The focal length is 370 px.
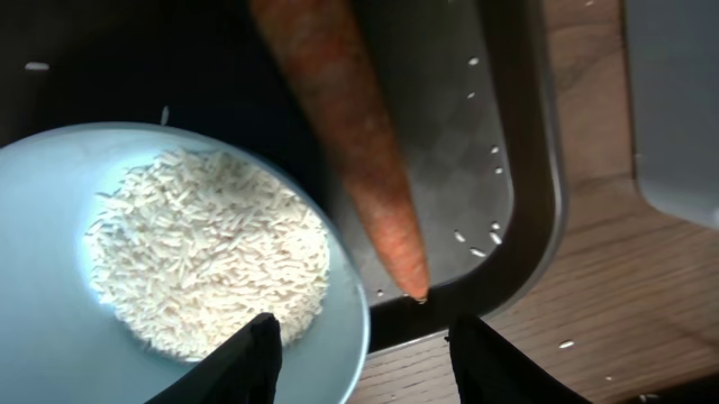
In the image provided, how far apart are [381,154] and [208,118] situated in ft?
0.21

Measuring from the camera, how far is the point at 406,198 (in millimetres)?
126

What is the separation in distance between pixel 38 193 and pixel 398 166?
106 millimetres

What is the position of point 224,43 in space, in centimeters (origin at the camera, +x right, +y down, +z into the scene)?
(-4.6, -5.3, 12.1)

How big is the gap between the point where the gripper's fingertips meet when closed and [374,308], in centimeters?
6.7

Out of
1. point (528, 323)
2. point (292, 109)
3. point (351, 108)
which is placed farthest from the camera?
point (528, 323)

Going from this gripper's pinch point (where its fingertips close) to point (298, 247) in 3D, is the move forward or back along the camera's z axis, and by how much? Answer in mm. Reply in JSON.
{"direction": "forward", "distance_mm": 44}

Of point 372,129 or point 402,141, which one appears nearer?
point 372,129

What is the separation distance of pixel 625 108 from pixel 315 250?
5.29 inches

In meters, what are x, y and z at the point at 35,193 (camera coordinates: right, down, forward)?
(-0.092, -0.003, 0.102)

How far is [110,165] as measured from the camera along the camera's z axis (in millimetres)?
117

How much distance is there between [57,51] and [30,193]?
5.1 centimetres

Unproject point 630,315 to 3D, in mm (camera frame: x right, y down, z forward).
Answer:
(132, 56, 178)

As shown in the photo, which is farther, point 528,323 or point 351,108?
point 528,323

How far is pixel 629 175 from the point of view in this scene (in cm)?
15.3

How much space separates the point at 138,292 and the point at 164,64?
0.09 metres

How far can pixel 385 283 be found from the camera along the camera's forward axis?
157 millimetres

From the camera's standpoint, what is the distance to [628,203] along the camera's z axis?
15.8 cm

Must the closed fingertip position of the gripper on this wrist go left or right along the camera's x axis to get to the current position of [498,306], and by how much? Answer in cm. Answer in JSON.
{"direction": "right", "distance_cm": 5.6}

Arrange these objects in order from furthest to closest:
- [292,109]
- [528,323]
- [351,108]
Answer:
[528,323] > [292,109] > [351,108]

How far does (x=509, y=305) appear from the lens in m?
0.15

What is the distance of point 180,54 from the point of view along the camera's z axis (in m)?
0.12

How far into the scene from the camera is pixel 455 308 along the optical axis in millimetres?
153

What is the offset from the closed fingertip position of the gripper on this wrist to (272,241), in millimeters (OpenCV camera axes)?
(-33, -19, 42)

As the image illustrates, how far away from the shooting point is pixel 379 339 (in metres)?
0.15

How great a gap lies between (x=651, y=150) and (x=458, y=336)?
4.65 inches

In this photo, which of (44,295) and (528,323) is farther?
(528,323)
